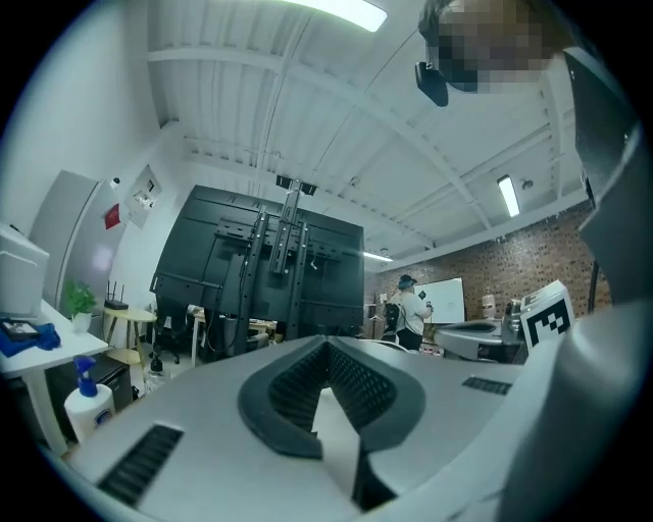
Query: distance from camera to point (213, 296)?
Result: 24.5 in
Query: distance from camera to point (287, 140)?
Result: 65.1 in
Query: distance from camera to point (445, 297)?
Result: 107.7 in
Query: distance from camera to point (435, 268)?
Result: 144.8 in
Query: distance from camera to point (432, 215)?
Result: 110.7 in
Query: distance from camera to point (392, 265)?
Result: 197.2 in
